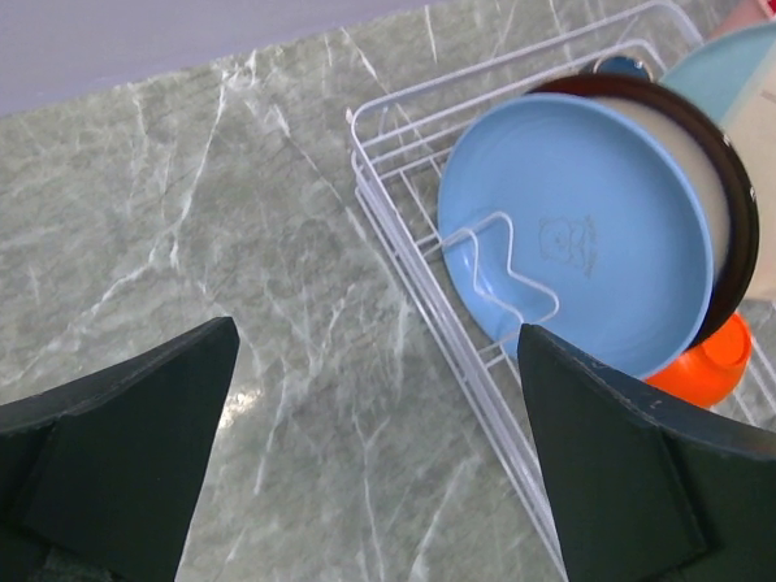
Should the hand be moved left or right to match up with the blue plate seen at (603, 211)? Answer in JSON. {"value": "right"}
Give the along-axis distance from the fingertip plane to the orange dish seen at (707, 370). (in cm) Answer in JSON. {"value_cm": 10.7}
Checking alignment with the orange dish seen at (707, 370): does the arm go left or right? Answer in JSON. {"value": "right"}
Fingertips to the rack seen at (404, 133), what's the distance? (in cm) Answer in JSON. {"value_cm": 34.1}
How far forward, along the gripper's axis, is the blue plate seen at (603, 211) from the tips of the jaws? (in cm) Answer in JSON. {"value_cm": 15.4}
